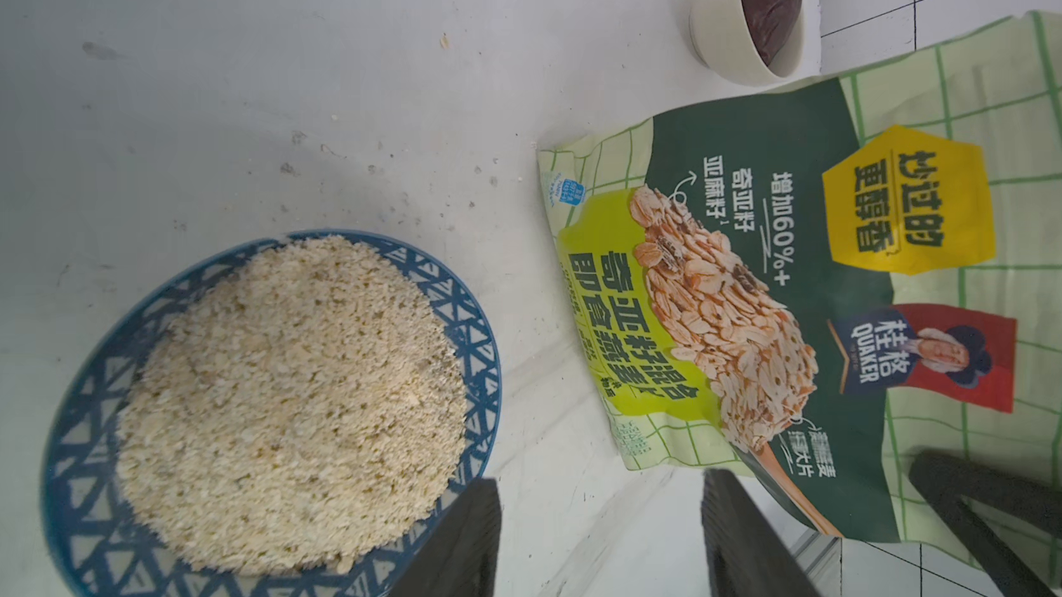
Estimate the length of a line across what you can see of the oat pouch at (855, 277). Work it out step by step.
Real span ≈ 16.5 cm
Edges: (802, 83), (927, 542)
Span in the image = √((927 − 802)² + (542 − 83)²) = 476 px
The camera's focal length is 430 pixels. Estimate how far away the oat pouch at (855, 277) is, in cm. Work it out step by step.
Distance = focal length × real span / span in the image = 430 × 16.5 / 476 = 14.9 cm
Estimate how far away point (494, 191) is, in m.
0.24
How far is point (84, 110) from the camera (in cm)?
13.8
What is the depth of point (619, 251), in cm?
19.8
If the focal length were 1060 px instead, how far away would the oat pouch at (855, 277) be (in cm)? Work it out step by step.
Distance = focal length × real span / span in the image = 1060 × 16.5 / 476 = 36.7 cm
